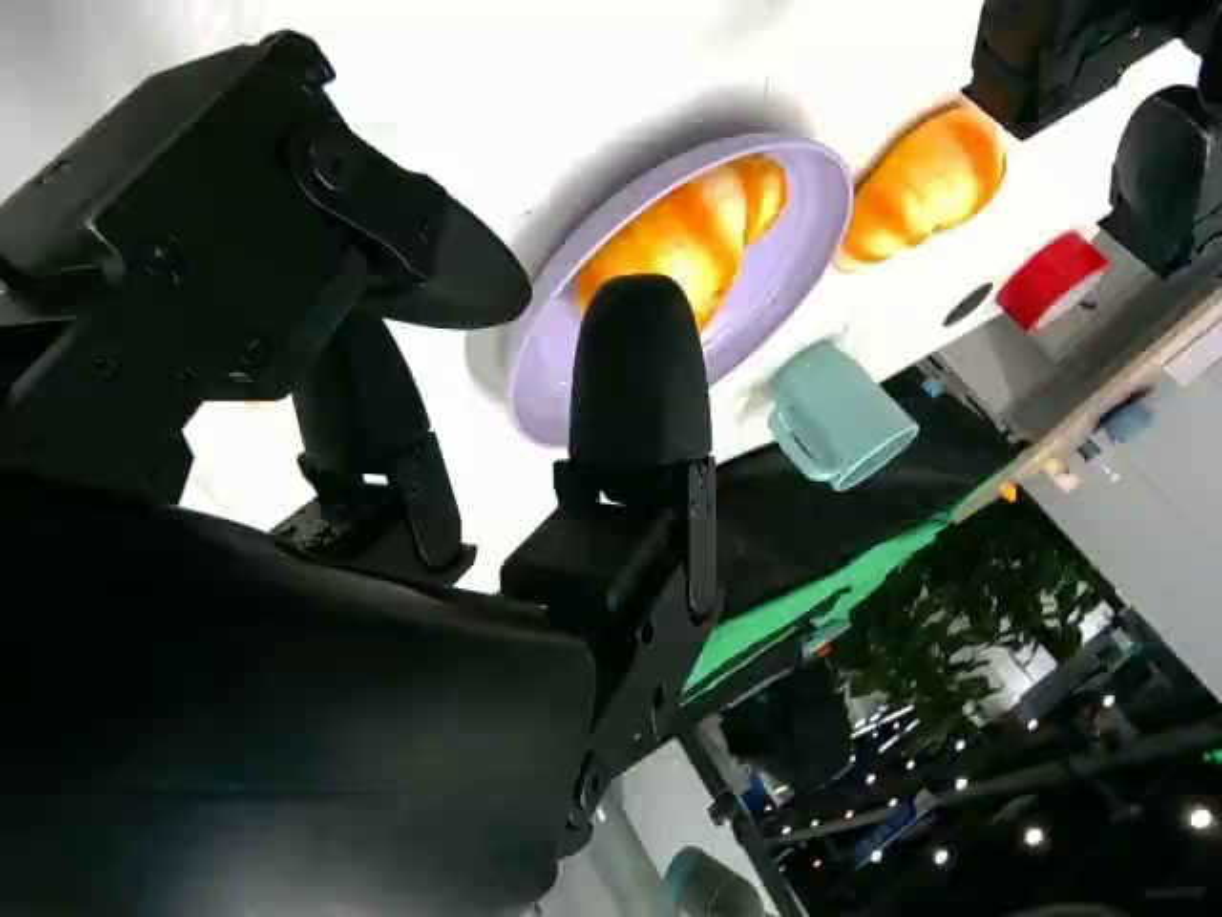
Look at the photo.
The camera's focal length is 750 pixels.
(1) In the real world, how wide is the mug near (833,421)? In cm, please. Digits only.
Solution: 10
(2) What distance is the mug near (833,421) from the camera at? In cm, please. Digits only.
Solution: 54
